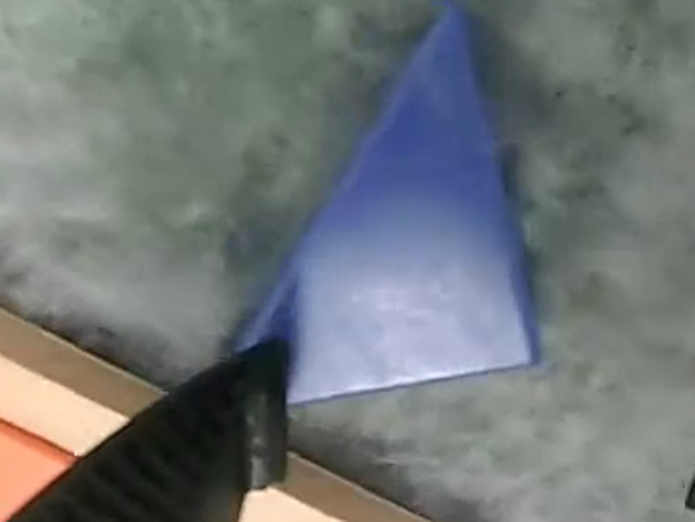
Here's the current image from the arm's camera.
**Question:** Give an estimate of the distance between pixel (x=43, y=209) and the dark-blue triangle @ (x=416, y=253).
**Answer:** Around 0.051m.

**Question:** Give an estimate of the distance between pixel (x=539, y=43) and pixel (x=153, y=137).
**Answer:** Around 0.050m.

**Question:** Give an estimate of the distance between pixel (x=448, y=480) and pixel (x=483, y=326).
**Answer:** Around 0.032m.

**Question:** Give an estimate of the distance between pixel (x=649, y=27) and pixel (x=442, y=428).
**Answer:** Around 0.064m.

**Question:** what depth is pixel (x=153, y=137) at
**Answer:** 0.117m from the camera.

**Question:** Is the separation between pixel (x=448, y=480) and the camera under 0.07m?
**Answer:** no

